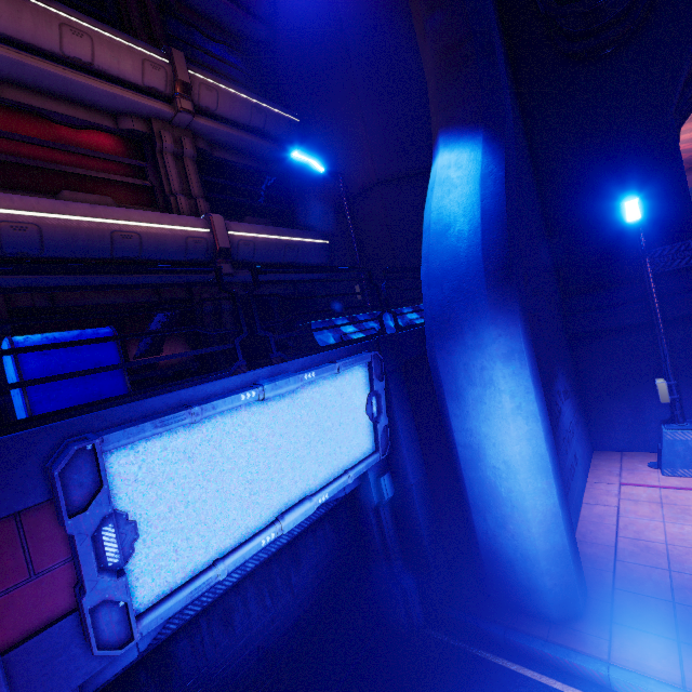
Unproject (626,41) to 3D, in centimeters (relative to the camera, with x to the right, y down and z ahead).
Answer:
(688, -746, 848)

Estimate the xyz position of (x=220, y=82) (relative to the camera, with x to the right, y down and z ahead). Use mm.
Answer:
(-3871, -8091, 10633)

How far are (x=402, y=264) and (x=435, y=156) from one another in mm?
4358

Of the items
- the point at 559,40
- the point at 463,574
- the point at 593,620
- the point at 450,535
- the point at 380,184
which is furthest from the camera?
the point at 380,184

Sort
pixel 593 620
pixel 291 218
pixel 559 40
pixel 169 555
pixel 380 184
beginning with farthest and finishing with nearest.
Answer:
pixel 291 218, pixel 380 184, pixel 559 40, pixel 593 620, pixel 169 555

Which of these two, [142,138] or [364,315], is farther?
[142,138]

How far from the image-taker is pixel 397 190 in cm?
1156

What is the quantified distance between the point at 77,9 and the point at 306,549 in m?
14.1

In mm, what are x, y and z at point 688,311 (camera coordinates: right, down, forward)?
(7982, -794, 8070)

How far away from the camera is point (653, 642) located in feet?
14.8

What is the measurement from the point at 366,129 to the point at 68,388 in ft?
38.4

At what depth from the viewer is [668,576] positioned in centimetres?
541

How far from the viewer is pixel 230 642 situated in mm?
4031

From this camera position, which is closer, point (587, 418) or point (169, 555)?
point (169, 555)

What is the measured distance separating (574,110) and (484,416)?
30.8ft

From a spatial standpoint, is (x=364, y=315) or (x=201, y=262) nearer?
(x=364, y=315)

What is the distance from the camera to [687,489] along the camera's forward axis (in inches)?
290

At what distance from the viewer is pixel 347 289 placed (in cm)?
1309

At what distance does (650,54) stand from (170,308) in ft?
39.9

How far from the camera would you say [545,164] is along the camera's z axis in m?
9.93

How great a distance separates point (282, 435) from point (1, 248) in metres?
6.97

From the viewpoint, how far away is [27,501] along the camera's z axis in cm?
234

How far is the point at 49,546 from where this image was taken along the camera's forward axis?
259 cm
